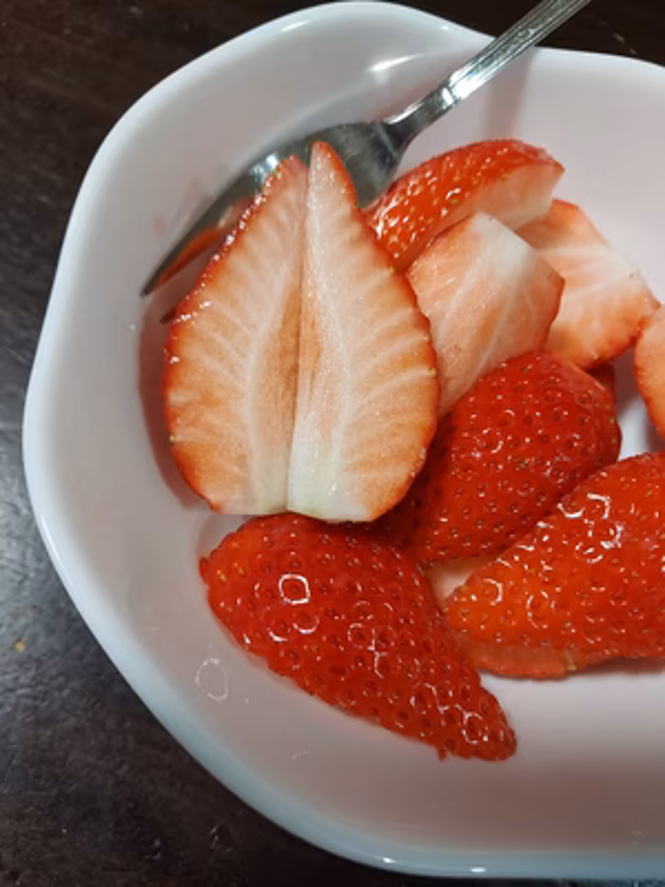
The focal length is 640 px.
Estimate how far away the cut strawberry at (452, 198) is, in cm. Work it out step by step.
Edges: (375, 233), (560, 164)
Real span ≈ 4.0 cm
Apparent span = sqrt((560 - 375)^2 + (233 - 164)^2) = 197 px
Depth = focal length * real span / apparent span = 640 * 4.0 / 197 = 13.0 cm
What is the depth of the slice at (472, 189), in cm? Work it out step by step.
Edges: (375, 233), (560, 164)
Real span ≈ 4.0 cm
Apparent span = sqrt((560 - 375)^2 + (233 - 164)^2) = 197 px
Depth = focal length * real span / apparent span = 640 * 4.0 / 197 = 13.0 cm
